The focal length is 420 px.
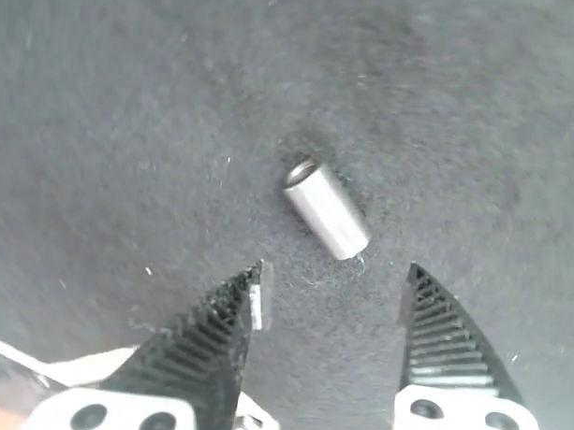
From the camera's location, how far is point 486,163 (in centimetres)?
15.1

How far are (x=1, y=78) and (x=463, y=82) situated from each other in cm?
15.7

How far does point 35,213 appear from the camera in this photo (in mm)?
174

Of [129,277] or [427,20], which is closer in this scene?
[427,20]

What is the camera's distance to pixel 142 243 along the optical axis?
0.179m

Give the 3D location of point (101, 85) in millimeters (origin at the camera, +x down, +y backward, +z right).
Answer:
(-44, -146, -63)

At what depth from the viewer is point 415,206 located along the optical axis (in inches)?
6.38

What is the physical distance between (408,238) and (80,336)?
0.161 metres

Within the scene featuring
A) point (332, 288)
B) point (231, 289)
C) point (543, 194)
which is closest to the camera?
point (231, 289)

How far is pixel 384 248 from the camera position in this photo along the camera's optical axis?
173mm

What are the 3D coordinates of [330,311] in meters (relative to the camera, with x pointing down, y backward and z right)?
(0.044, -0.192, 0.020)

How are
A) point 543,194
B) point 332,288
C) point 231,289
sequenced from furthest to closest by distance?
point 332,288
point 543,194
point 231,289

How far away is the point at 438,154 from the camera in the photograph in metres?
0.151

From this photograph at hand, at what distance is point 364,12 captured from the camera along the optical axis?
0.425 ft

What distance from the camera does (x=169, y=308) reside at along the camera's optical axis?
0.196 metres

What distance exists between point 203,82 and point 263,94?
20 millimetres

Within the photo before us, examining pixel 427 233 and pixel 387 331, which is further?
pixel 387 331

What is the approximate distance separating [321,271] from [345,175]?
46mm

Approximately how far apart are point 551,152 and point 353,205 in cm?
7.2

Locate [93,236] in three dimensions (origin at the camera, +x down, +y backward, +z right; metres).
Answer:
(0.009, -0.178, -0.080)

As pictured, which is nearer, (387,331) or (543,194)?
(543,194)

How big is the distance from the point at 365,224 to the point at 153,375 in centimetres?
10.2

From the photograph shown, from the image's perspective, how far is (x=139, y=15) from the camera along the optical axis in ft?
0.441
